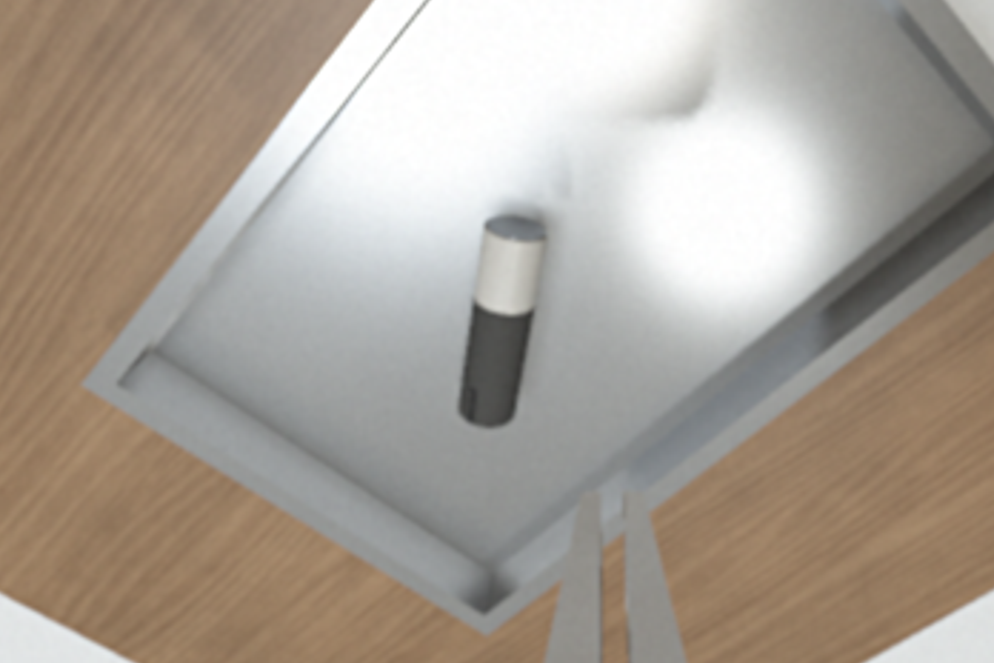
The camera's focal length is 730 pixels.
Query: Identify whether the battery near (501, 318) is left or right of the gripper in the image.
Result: left
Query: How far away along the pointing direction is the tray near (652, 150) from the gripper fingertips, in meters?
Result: 0.070 meters
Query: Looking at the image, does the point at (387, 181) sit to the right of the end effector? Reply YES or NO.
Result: NO
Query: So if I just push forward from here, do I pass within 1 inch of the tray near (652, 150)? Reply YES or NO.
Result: NO
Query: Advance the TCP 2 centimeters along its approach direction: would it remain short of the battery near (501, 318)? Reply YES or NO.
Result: YES
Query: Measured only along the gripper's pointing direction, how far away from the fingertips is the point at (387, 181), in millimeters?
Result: 70 millimeters
